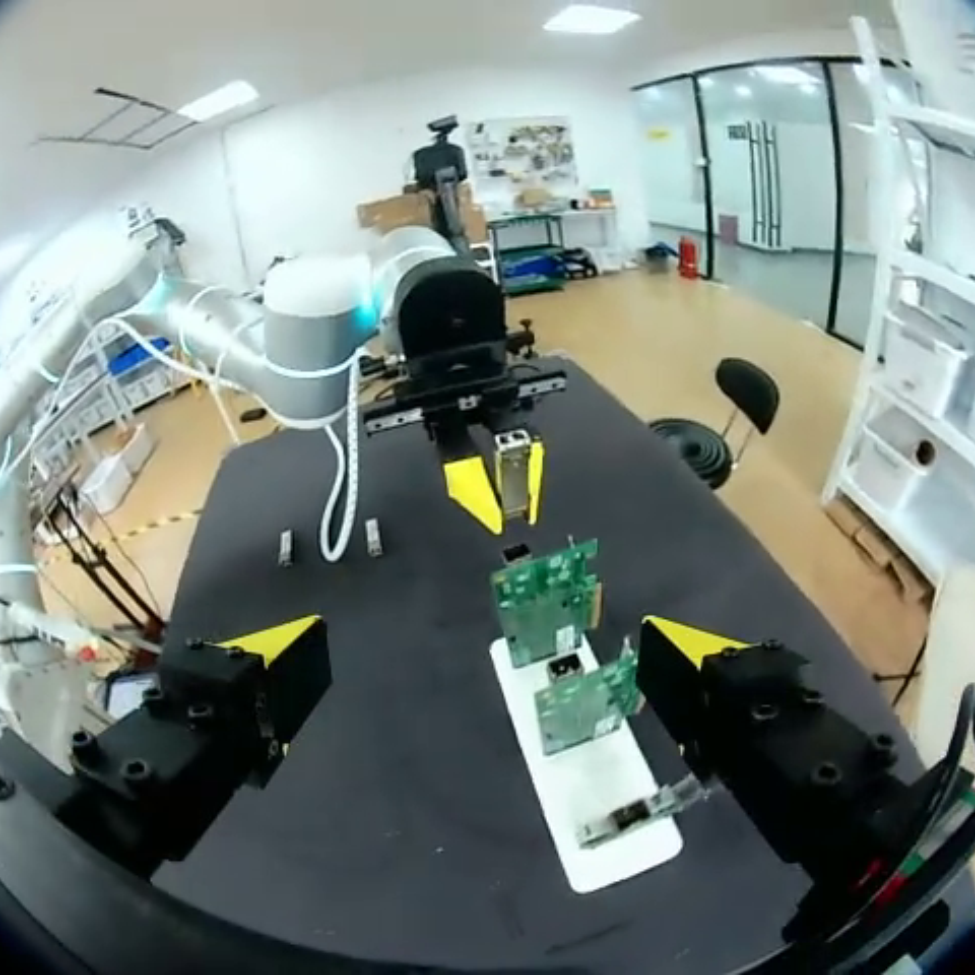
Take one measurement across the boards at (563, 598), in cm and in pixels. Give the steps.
True size ≈ 7.0 cm
Edges: (497, 620), (600, 586)
Size in the image = sqrt((600 - 497)^2 + (620 - 586)^2) = 108 px
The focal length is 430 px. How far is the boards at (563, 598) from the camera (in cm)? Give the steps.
Depth = focal length * true size / size in the image = 430 * 7.0 / 108 = 27.9 cm
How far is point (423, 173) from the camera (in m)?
1.79
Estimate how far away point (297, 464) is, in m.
0.62
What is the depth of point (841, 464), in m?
1.19
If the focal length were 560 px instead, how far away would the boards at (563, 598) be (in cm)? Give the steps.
Depth = focal length * true size / size in the image = 560 * 7.0 / 108 = 36.3 cm
